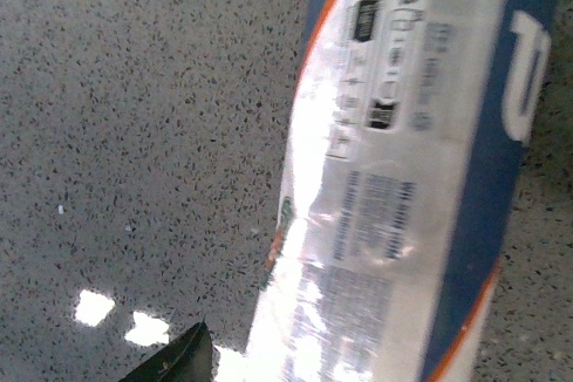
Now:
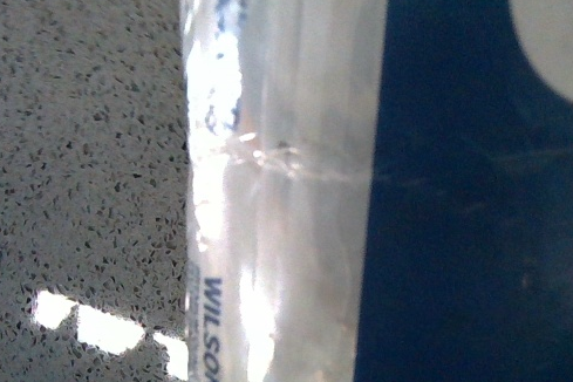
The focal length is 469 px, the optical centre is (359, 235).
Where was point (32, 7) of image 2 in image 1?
[146, 28]
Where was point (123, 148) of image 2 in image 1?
[204, 122]
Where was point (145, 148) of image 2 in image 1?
[219, 121]
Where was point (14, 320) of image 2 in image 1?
[122, 244]
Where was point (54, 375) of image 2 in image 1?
[148, 282]
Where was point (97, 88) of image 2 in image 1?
[188, 81]
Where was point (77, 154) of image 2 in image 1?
[172, 126]
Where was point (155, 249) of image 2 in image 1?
[223, 190]
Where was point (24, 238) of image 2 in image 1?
[132, 185]
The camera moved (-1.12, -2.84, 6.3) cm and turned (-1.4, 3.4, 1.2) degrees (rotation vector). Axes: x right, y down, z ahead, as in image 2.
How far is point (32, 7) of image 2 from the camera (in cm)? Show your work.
In image 1: (146, 28)
Lens distortion: small
With the camera's turn undone = (146, 28) rotated by (1.4, -3.4, -1.2) degrees = (104, 13)
Parallax in x = 104 - 32 = 72 px
Pixels from centre = 104 - 359 = -255 px
Depth = (focal length * move right - pixels from centre * move ahead) / parallax = (469 * (-1.12) - (-255) * 6.3) / 72 = (-525.28 - (-1606.5)) / 72 = 1081.22 / 72 = 15.0 cm
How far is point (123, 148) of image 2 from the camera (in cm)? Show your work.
In image 1: (204, 122)
Lens distortion: small
With the camera's turn undone = (204, 122) rotated by (1.4, -3.4, -1.2) degrees = (169, 111)
Parallax in x = 169 - 123 = 46 px
Pixels from centre = 169 - 359 = -190 px
Depth = (focal length * move right - pixels from centre * move ahead) / parallax = (469 * (-1.12) - (-190) * 6.3) / 46 = (-525.28 - (-1197)) / 46 = 671.72 / 46 = 14.6 cm
